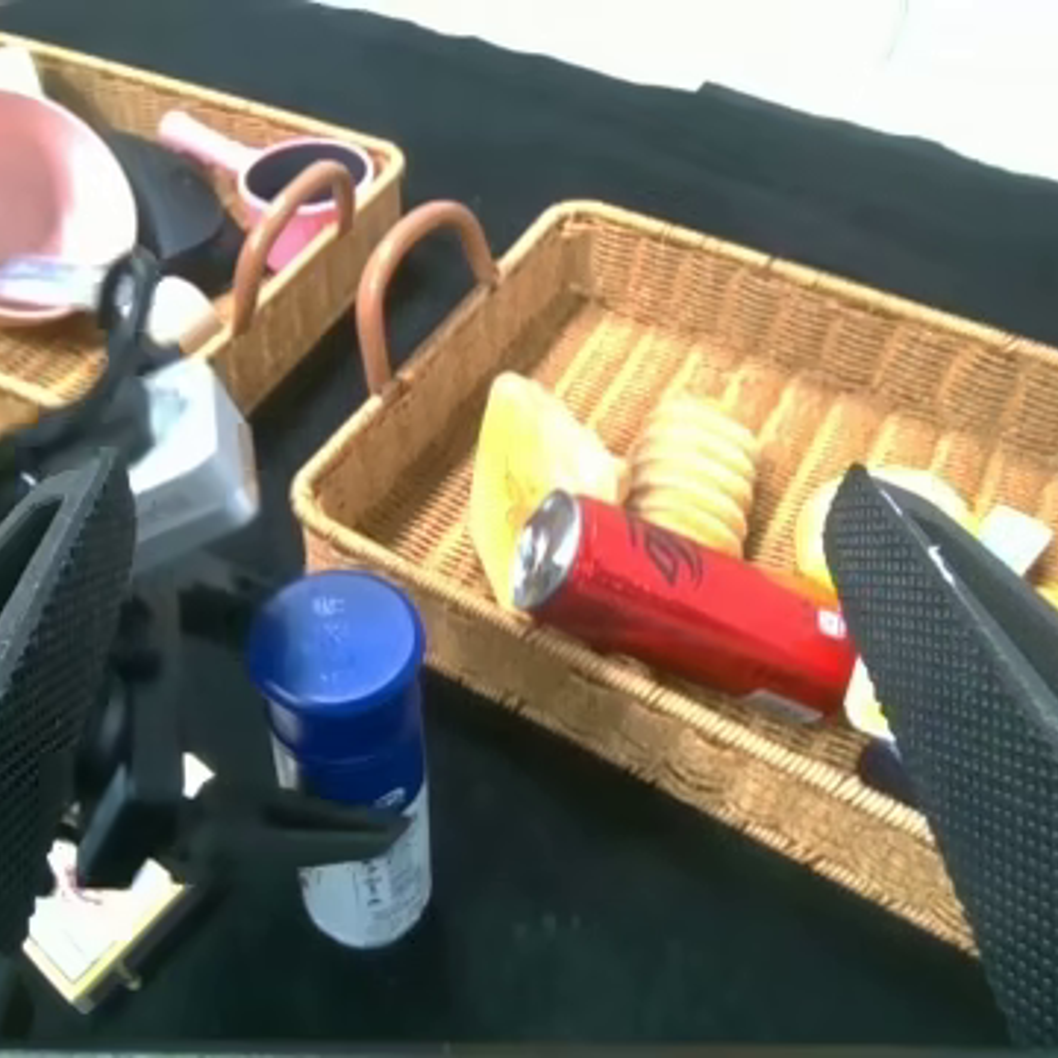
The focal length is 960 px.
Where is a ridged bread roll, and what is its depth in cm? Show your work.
Pixel: (695, 468)
Endpoints: (639, 440), (755, 498)
Apparent size = √((755 − 639)² + (498 − 440)²) = 130 px
Physical size ≈ 6.4 cm
Depth = focal length × physical size ÷ apparent size = 960 × 6.4 ÷ 130 = 47.3 cm
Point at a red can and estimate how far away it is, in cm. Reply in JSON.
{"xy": [686, 601], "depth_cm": 37.5}
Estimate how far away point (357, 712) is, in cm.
25.4
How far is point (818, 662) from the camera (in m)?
0.394
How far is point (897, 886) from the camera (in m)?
0.370
